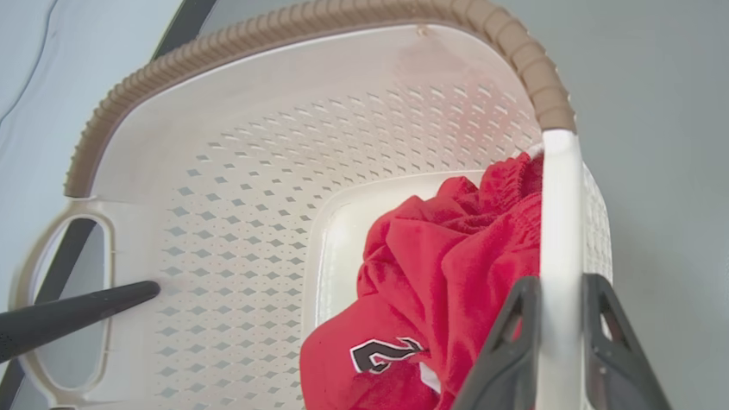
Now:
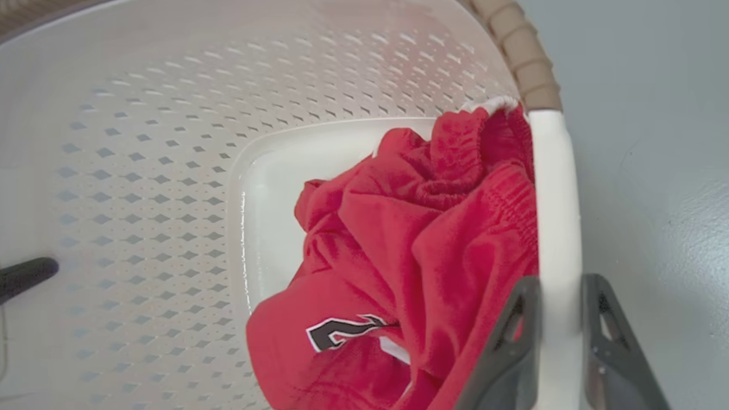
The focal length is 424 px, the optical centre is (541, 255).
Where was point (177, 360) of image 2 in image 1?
[245, 385]
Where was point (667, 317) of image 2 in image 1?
[715, 366]
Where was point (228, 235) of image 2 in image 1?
[306, 276]
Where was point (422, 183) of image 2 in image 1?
[465, 217]
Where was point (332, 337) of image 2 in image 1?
[372, 358]
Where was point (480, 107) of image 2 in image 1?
[524, 152]
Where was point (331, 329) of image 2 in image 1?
[372, 350]
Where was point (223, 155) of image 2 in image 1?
[310, 206]
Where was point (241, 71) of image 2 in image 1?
[324, 127]
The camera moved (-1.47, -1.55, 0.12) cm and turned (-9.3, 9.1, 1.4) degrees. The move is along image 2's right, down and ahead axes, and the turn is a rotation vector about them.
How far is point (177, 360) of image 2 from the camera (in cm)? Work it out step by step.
Match in image 1: (245, 385)
Lens distortion: too large to triangulate
Depth by eye ≈ 25.0 cm
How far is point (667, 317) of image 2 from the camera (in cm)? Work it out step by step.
Match in image 1: (715, 366)
Lens distortion: small
Corrected for the turn = (715, 366) rotated by (9.3, -9.1, -1.4) degrees = (639, 288)
Parallax in y = 288 - 317 = -29 px
Pixels from centre = 288 - 255 = 33 px
Depth = (focal length · move down - pixels from centre · move ahead) / parallax = (424 · (-1.55) - 33 · 0.12) / (-29) = (-657.2 - 3.96) / (-29) = -661.16 / (-29) = 22.8 cm
